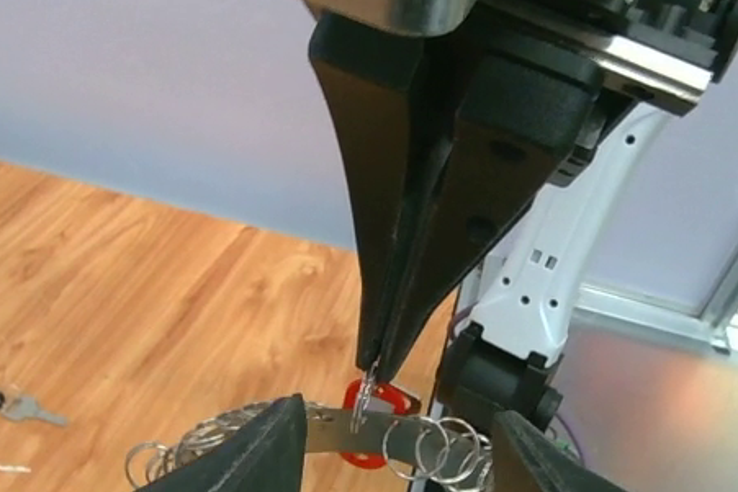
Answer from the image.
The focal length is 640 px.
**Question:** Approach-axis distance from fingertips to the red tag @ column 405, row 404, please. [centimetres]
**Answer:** 4.1cm from the fingertips.

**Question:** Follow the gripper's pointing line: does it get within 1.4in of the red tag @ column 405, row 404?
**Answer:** nope

